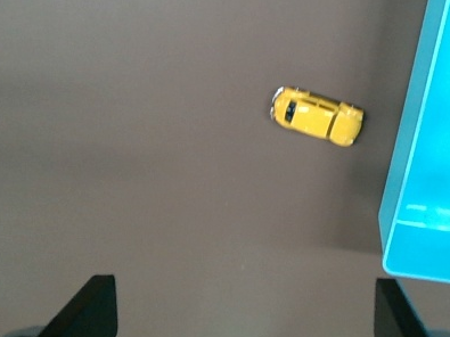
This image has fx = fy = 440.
**Does the car lie within pixel columns width / 2 to width?**
yes

**To get the car out of the picture by the shortest sideways route, do I slide it left or right?**
right

